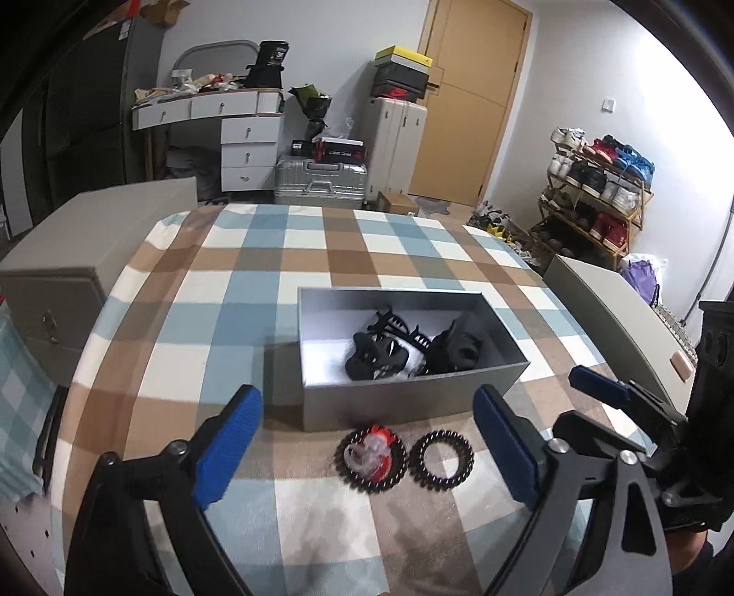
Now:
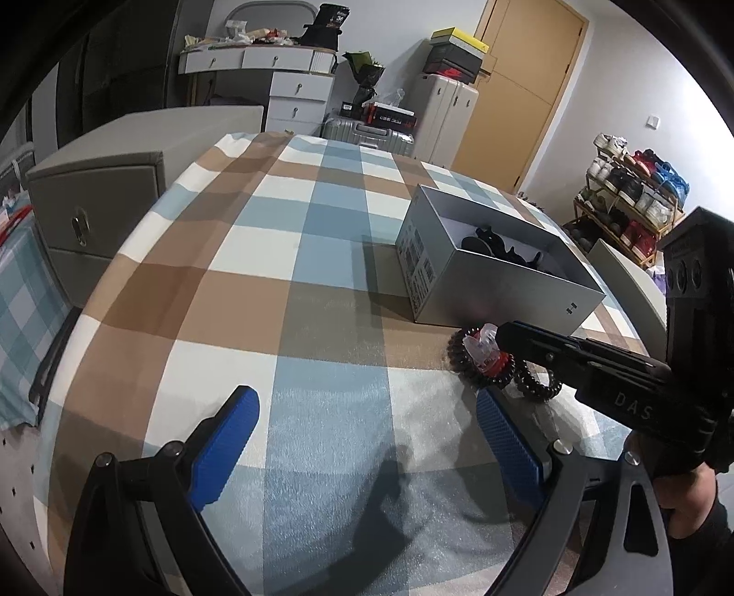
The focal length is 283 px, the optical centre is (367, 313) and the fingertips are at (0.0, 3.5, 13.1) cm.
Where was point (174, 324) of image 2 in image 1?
[119, 450]
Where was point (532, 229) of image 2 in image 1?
[445, 296]
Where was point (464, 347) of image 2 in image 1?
[345, 459]
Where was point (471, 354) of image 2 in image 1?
[352, 466]
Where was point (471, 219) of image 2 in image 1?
[370, 303]
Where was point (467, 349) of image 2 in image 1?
[347, 461]
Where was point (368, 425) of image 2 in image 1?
[257, 530]
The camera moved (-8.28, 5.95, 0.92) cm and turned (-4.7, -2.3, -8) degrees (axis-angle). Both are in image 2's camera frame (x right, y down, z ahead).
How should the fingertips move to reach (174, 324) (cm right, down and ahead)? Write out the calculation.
Same point in image 1: (119, 450)
Lens distortion: too large to triangulate
Depth ≈ 14.2 cm
Right of the camera ≈ -11.7 cm
Down from the camera ≈ 0.6 cm
Offset = (right, down, depth) - fingertips = (-11.7, 0.6, 14.2) - (0.0, 3.5, 13.1) = (-11.7, -2.9, 1.1) cm
Between the fingers? no
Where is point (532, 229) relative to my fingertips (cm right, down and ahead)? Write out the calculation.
Same point in image 1: (445, 296)
Lens distortion: too large to triangulate
Depth ≈ 24.7 cm
Right of the camera ≈ 17.1 cm
Down from the camera ≈ -8.7 cm
Offset = (right, down, depth) - fingertips = (17.1, -8.7, 24.7) - (0.0, 3.5, 13.1) = (17.1, -12.2, 11.6) cm
Between the fingers? no
